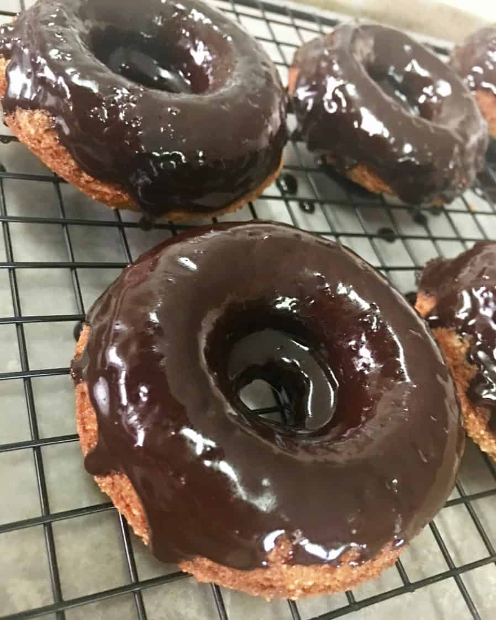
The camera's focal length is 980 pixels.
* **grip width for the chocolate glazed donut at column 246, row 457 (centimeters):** 7.7
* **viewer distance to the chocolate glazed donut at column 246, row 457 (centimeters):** 18.4
